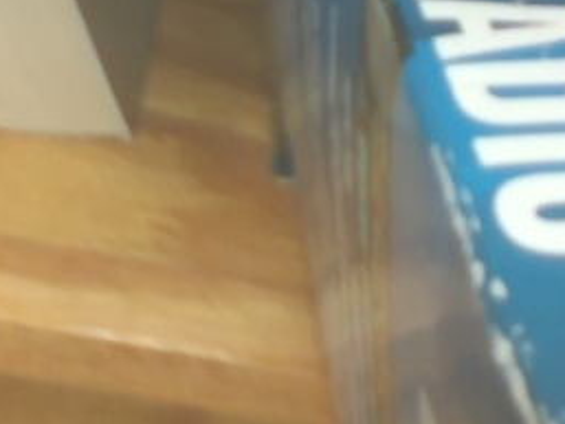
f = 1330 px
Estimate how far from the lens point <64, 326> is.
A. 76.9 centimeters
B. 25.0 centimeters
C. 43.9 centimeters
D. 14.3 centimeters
B
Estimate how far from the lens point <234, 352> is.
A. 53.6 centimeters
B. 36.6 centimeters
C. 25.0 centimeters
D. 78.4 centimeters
C
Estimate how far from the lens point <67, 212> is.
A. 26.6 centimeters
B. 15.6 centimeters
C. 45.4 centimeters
A
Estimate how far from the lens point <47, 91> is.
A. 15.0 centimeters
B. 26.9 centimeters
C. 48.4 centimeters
B
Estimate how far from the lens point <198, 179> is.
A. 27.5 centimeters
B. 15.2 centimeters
A
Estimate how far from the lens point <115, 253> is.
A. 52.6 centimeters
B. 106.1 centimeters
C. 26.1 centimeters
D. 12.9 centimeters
C
